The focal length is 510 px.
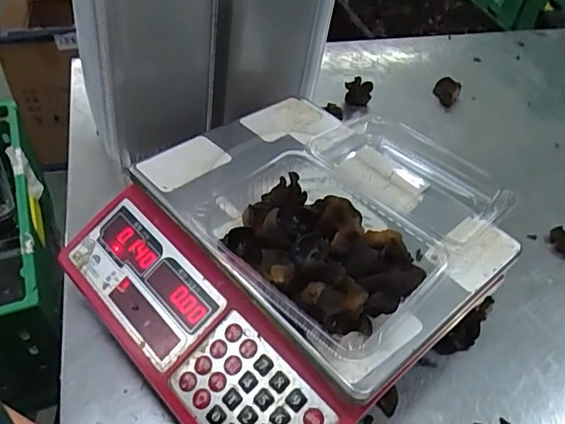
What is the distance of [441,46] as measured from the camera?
91.8cm

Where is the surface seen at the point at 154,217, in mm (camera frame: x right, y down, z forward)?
(-118, 5, 467)

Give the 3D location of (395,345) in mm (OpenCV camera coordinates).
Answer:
(81, 96, 364)

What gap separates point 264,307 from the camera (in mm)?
388

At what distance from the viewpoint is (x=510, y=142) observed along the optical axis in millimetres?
741

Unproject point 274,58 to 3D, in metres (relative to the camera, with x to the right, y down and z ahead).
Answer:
(-0.010, -0.199, 0.661)

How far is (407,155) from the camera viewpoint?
51.2 cm

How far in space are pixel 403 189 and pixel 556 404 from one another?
23.9cm

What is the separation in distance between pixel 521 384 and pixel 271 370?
0.253 meters

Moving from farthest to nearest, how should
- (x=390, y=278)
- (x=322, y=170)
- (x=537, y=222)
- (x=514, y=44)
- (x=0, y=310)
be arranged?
(x=514, y=44) > (x=537, y=222) > (x=0, y=310) > (x=322, y=170) > (x=390, y=278)

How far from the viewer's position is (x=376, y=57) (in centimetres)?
88.2

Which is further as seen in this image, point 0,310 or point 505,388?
point 0,310

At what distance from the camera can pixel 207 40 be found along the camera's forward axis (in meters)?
0.548

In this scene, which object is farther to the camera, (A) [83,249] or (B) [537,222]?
(B) [537,222]

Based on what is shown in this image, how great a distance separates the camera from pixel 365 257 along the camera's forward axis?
0.381 metres

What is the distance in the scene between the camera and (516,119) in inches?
30.59

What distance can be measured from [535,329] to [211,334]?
0.336m

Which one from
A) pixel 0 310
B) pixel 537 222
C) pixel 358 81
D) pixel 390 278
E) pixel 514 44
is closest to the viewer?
pixel 390 278

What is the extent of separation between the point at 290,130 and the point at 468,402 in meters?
0.311

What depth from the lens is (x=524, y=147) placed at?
733mm

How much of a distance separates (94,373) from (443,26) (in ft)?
3.577

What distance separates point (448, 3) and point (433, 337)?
44.25 inches

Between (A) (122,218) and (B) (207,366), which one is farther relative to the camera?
(A) (122,218)
